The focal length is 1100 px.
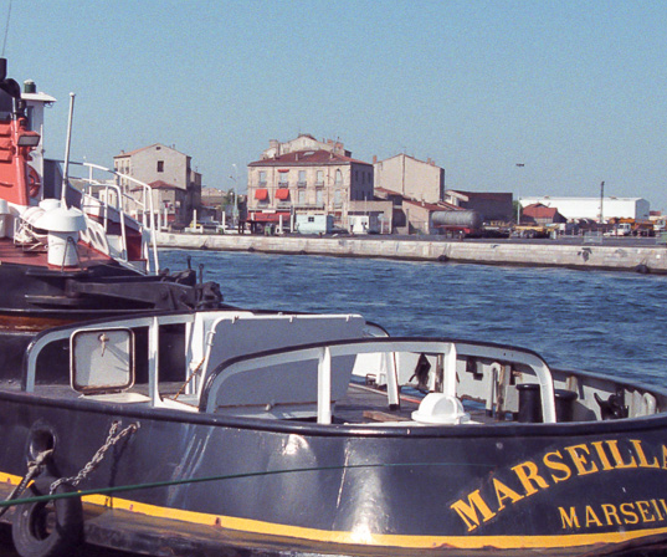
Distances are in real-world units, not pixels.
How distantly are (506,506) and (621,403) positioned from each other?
209 cm

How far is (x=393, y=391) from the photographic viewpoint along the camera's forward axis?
8462 millimetres

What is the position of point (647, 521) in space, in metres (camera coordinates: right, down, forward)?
(1.67, 1.29, 5.92)

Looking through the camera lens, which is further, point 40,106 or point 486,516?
point 40,106

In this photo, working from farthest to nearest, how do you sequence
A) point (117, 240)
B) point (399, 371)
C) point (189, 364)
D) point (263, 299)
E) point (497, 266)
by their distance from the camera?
point (497, 266)
point (263, 299)
point (117, 240)
point (399, 371)
point (189, 364)

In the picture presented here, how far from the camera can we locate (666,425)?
621 centimetres

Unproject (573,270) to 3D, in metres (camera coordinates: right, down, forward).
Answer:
(11.50, -0.37, 53.61)

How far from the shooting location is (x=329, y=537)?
19.2 feet

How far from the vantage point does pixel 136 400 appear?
7.90 m

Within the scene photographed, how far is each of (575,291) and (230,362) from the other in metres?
34.8

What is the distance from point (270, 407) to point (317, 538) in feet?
5.86

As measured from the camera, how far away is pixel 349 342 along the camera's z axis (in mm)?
6422

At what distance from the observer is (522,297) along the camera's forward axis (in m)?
36.9

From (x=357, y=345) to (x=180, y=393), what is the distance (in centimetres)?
191

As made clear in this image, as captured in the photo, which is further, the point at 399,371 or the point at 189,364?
the point at 399,371

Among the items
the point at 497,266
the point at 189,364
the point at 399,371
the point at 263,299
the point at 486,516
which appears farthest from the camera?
the point at 497,266

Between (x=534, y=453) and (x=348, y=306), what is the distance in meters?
27.3

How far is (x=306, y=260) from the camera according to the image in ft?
216

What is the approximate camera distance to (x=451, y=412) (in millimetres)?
6370

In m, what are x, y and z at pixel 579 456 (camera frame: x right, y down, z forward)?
(1.30, 0.95, 5.89)

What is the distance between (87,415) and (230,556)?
1.42 m

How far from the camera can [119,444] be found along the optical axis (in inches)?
258
